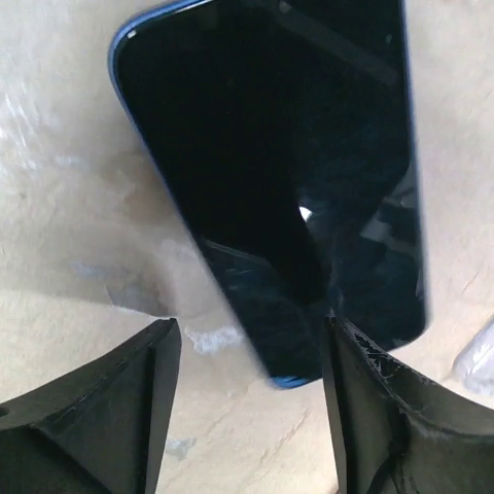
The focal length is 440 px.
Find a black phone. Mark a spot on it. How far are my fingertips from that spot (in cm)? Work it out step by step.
Where the fingertips would meet: at (252, 326), depth ≈ 14.8 cm
Black phone: at (260, 82), depth ≈ 11.5 cm
Ahead = object depth − fingertip depth = 11.5 − 14.8 = -3.3 cm
Right of the fingertips ≈ 0.4 cm
Down from the fingertips ≈ -6.9 cm
Straight-line distance = √(ahead² + right² + down²) = √((-3.3)² + 0.4² + (-6.9)²) = 7.7 cm
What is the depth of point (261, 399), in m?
0.196
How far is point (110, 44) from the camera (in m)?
0.103
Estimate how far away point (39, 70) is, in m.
0.103
